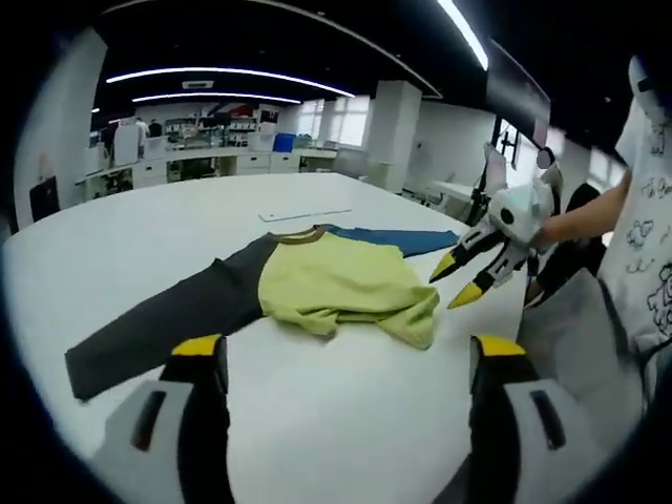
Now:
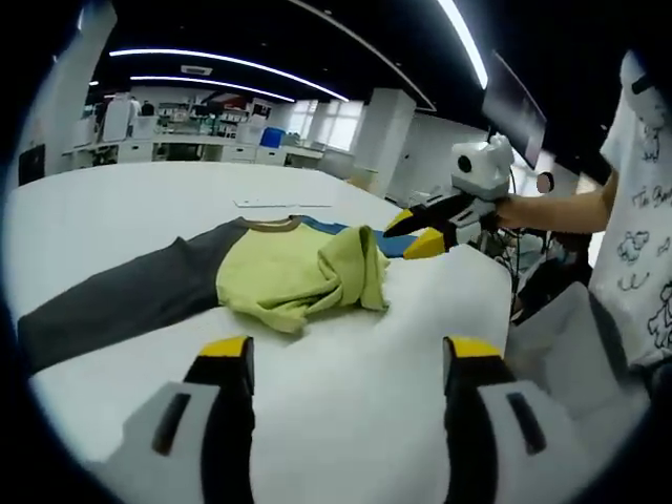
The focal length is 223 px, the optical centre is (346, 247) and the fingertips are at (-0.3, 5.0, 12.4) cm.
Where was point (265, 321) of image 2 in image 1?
[304, 327]
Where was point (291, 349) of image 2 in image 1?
[326, 349]
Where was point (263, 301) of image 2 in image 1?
[300, 309]
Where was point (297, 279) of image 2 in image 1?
[329, 286]
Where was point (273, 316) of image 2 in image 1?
[311, 321]
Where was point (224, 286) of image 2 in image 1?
[265, 298]
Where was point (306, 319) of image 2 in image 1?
[338, 322]
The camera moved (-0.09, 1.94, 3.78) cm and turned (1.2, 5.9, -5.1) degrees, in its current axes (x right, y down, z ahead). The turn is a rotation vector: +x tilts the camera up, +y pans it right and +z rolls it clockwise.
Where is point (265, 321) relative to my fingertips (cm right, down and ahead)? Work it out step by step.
Same point in image 1: (304, 327)
Lens distortion: small
With the camera's turn undone = (304, 327) rotated by (-1.2, -5.9, 5.1) degrees = (272, 329)
Shift in y = 329 − 321 = 8 px, too small to triangulate
Depth ≈ 20.3 cm
Right of the camera ≈ -8.1 cm
Down from the camera ≈ 7.5 cm
Offset = (right, down, depth) − fingertips = (-8.1, 7.5, 20.3) − (-0.3, 5.0, 12.4) = (-7.8, 2.5, 7.9) cm
Between the fingers? no
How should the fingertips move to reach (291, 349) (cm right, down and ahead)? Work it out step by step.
Same point in image 1: (326, 349)
Lens distortion: small
With the camera's turn undone = (326, 349) rotated by (-1.2, -5.9, 5.1) degrees = (293, 353)
Shift in y = 353 − 349 = 4 px, too small to triangulate
Depth ≈ 19.3 cm
Right of the camera ≈ -5.3 cm
Down from the camera ≈ 9.8 cm
Offset = (right, down, depth) − fingertips = (-5.3, 9.8, 19.3) − (-0.3, 5.0, 12.4) = (-5.0, 4.8, 6.9) cm
Between the fingers? no
